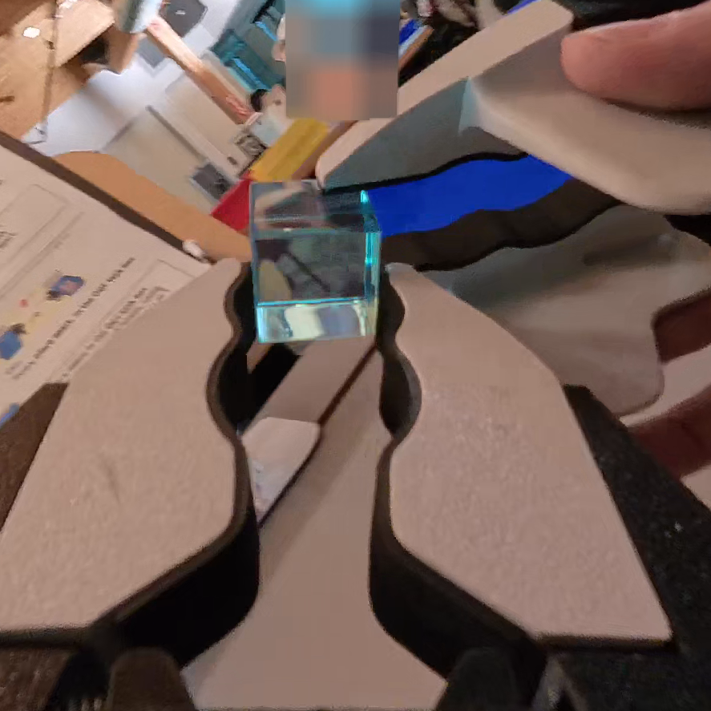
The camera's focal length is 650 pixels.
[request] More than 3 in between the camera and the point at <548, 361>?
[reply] yes
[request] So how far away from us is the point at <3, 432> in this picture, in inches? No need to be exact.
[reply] Roughly 3 in.
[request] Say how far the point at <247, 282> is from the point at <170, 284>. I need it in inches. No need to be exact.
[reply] Roughly 14 in in a straight line.
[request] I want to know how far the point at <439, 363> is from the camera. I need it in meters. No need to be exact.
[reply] 0.10 m, roughly.
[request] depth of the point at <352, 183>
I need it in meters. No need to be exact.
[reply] 0.13 m, roughly.
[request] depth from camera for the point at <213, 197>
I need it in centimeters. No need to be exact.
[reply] That's 375 cm.
